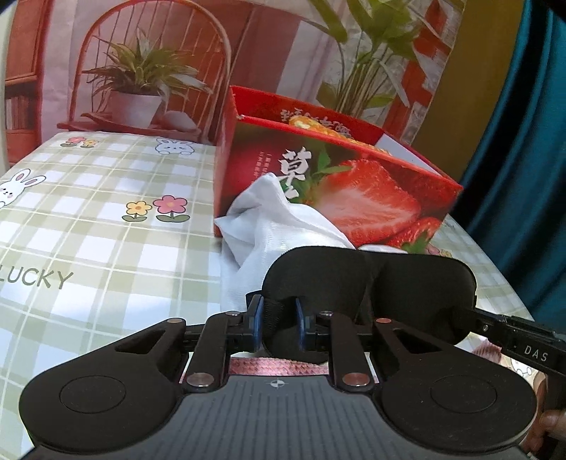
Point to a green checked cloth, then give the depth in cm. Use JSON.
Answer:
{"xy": [88, 230], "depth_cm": 21.8}

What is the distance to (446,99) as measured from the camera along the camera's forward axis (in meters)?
0.537

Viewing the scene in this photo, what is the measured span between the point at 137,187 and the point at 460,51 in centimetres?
80.8

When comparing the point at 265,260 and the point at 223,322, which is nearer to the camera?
the point at 223,322

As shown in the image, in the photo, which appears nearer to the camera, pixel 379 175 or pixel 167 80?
pixel 379 175

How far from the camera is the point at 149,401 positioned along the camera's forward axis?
0.047 meters

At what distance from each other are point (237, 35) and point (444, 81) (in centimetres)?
52.9

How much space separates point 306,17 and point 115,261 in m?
0.573

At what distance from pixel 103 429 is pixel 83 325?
6.24 inches

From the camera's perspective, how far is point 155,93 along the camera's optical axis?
492 mm

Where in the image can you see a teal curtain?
(523, 176)

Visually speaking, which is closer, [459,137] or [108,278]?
[108,278]

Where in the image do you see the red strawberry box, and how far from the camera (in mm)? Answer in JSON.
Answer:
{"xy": [353, 184], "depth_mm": 257}

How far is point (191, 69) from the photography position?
0.473 m

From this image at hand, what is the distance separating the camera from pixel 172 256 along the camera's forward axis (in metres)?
0.232

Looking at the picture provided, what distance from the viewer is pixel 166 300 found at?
193 mm

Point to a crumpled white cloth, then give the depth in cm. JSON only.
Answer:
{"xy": [276, 219], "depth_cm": 20.9}

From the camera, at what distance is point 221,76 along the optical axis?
49.2 cm

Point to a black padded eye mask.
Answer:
(368,283)

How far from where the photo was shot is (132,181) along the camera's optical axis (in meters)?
0.305

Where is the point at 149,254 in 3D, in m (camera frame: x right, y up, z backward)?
(-0.118, -0.017, -0.224)

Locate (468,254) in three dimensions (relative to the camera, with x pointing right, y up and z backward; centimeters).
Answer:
(38.3, -3.5, -43.0)
